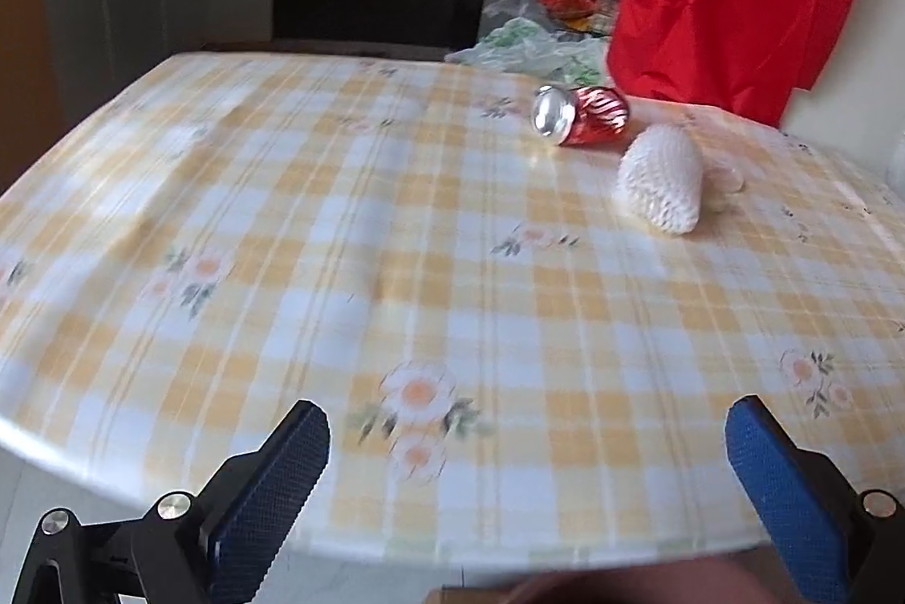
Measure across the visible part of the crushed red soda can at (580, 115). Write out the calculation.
Actual span ≈ 10.5 cm
Edge pixels: (531, 114), (629, 116)
Span in the image = √((629 − 531)² + (116 − 114)²) = 98 px
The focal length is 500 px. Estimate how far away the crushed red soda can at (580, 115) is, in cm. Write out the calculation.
Depth = focal length × actual span ÷ span in the image = 500 × 10.5 ÷ 98 = 53.6 cm
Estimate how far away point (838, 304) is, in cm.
39.1
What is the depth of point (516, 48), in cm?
126.0
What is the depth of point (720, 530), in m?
0.217
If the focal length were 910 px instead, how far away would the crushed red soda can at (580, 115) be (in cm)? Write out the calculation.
Depth = focal length × actual span ÷ span in the image = 910 × 10.5 ÷ 98 = 97.5 cm
